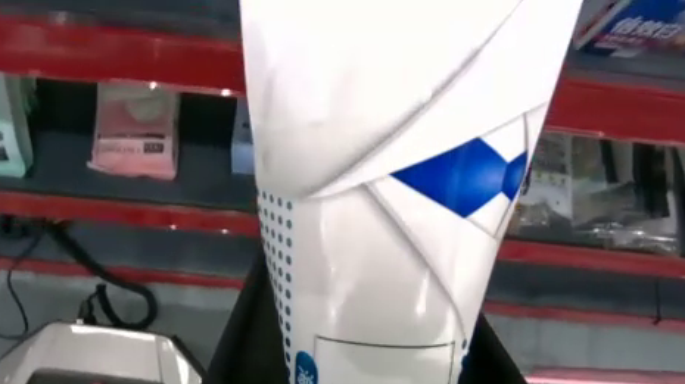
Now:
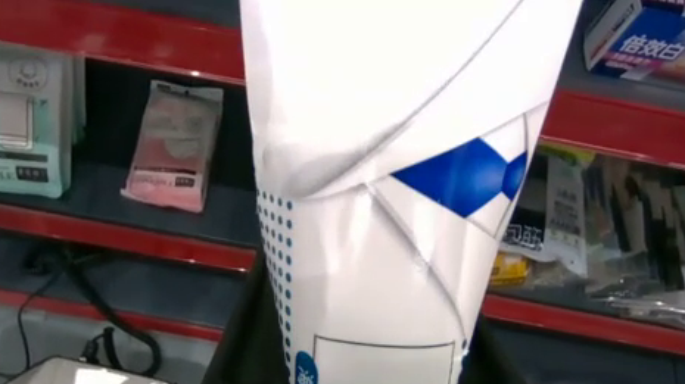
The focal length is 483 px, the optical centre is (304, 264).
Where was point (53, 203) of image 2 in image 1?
[19, 182]
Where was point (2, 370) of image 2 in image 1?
[2, 331]
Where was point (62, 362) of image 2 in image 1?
[61, 326]
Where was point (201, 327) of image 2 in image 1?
[191, 275]
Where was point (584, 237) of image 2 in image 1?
[570, 175]
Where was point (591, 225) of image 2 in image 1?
[578, 158]
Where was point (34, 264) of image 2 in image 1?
[12, 228]
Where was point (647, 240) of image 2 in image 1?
[635, 171]
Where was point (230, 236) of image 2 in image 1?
[209, 199]
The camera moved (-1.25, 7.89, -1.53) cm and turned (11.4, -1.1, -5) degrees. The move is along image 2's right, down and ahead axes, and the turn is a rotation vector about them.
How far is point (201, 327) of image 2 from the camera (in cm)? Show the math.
Same point in image 1: (191, 275)
Lens distortion: small
Without the rotation = (191, 275) rotated by (-11.4, 1.1, 5) degrees = (194, 363)
Shift in y = 363 − 327 = 36 px
Pixels from centre = 363 − 264 = 99 px
Depth = (focal length × move down − pixels from centre × move ahead) / shift = (483 × 7.89 − 99 × (-1.53)) / 36 = (3810.87 − (-151.47)) / 36 = 3962.34 / 36 = 110.1 cm
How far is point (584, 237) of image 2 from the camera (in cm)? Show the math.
Same point in image 1: (570, 175)
Lens distortion: small
Without the rotation = (570, 175) rotated by (-11.4, 1.1, 5) degrees = (582, 295)
Shift in y = 295 − 237 = 58 px
Pixels from centre = 295 − 264 = 31 px
Depth = (focal length × move down − pixels from centre × move ahead) / shift = (483 × 7.89 − 31 × (-1.53)) / 58 = (3810.87 − (-47.43)) / 58 = 3858.3 / 58 = 66.5 cm
